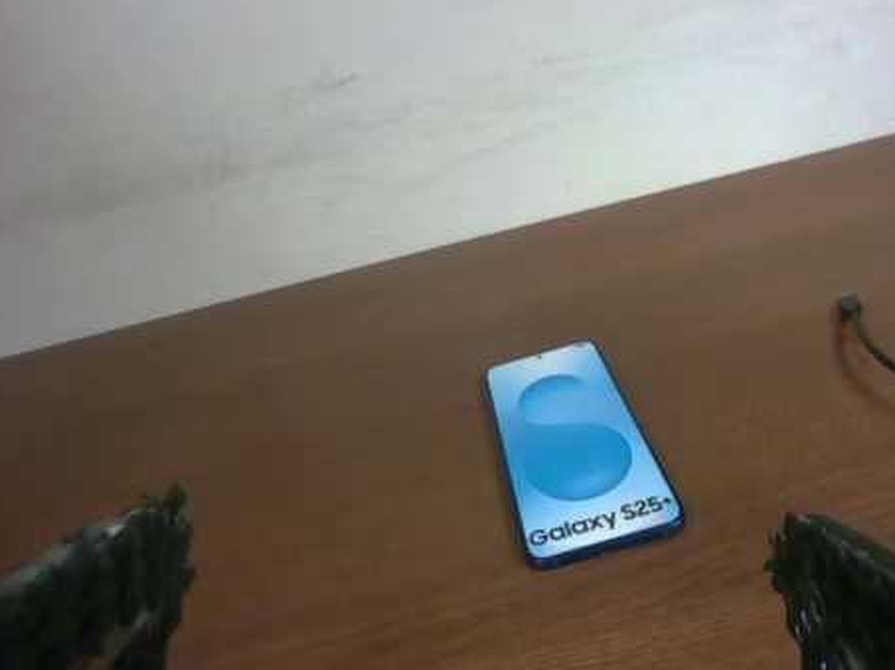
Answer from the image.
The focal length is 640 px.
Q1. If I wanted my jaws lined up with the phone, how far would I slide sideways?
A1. 5.0 cm right.

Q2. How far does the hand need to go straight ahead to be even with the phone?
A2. 17.9 cm in the pointing direction.

